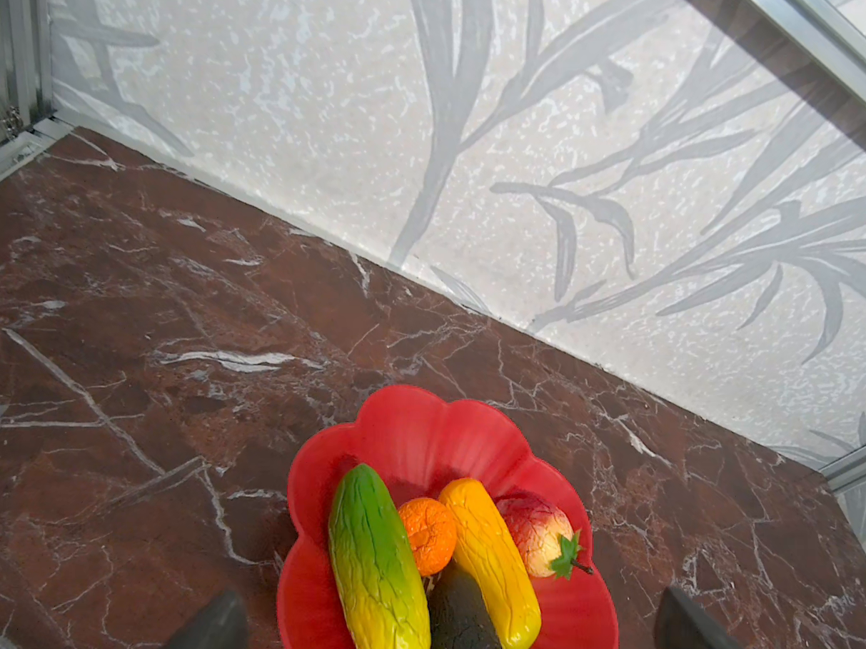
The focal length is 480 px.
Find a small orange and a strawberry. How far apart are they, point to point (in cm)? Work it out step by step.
Small orange: at (431, 525), depth ≈ 33.8 cm
Strawberry: at (545, 536), depth ≈ 36.0 cm
Difference across the image ≈ 8.6 cm
Depth difference = 36.0 - 33.8 = 2.2 cm
Straight-line distance = √(difference across the image² + depth difference²) = √(8.6² + 2.2²) = 8.9 cm
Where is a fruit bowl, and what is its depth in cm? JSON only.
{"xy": [426, 441], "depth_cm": 40.5}
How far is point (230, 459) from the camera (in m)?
0.34
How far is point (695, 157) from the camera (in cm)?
50.6
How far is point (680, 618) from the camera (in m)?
0.09
